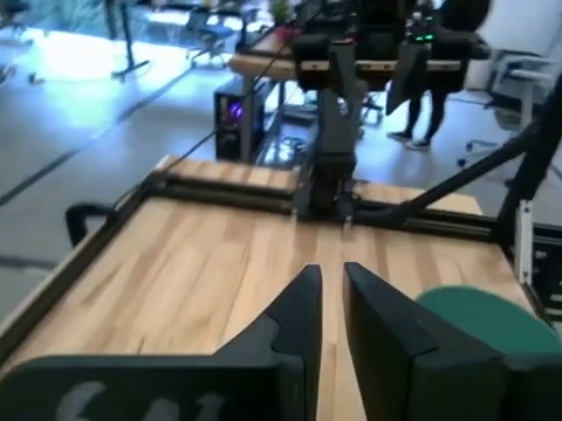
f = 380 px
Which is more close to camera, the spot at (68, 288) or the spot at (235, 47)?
The spot at (68, 288)

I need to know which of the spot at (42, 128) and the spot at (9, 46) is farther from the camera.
The spot at (9, 46)

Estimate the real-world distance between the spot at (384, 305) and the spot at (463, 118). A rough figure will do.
4.4 m

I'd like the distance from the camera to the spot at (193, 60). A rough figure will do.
4.8 m

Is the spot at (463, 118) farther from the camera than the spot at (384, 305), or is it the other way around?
The spot at (463, 118)

